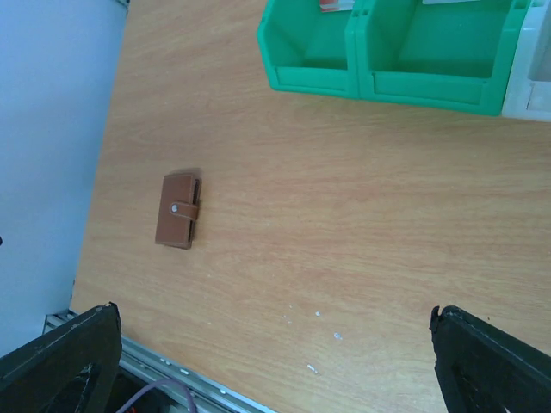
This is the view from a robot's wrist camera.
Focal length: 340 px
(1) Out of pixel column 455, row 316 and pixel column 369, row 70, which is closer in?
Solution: pixel column 455, row 316
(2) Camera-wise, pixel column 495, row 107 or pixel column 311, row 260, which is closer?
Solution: pixel column 495, row 107
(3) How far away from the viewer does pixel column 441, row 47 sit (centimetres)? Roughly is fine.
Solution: approx. 32cm
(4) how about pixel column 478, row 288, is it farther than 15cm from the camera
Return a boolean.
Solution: true
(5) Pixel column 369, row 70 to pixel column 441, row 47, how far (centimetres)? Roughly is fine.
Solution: approx. 8cm
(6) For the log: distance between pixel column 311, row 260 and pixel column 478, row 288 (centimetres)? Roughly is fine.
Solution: approx. 16cm
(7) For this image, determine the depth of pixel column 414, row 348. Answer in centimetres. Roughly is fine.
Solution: approx. 29cm
